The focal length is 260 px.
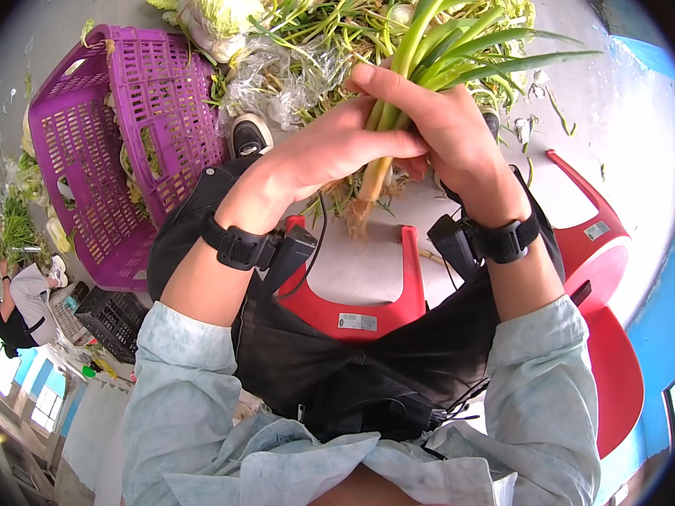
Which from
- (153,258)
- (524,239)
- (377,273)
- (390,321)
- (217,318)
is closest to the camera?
(524,239)

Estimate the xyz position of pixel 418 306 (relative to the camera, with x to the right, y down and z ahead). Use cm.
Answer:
(18.9, 12.2, 57.7)

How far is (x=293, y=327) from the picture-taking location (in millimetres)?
363

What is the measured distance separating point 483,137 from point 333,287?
0.854 metres

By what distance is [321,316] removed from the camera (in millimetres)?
496

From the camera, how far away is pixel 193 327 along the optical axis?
0.702 ft

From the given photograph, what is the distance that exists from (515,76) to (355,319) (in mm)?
806

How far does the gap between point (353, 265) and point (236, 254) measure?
0.738m

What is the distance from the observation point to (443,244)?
0.222 meters

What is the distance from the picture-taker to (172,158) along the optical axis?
44.2 centimetres

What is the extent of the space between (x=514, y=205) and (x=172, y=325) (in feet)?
1.053

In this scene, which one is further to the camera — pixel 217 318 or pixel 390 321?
pixel 390 321

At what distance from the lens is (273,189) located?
0.200 m

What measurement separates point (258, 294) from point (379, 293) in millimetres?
751

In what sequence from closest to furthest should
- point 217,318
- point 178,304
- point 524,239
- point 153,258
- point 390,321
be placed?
1. point 524,239
2. point 178,304
3. point 217,318
4. point 153,258
5. point 390,321

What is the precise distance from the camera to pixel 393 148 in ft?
0.593

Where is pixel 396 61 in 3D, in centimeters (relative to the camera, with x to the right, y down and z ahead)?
(4.5, -14.1, 14.9)

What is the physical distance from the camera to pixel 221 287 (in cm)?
22.3

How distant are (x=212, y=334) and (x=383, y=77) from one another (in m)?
0.268

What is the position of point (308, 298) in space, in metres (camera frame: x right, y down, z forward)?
(-0.060, 0.096, 0.543)

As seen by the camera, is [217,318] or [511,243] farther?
[217,318]

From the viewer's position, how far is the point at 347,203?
30.81 inches

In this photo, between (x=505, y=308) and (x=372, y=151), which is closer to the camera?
(x=372, y=151)
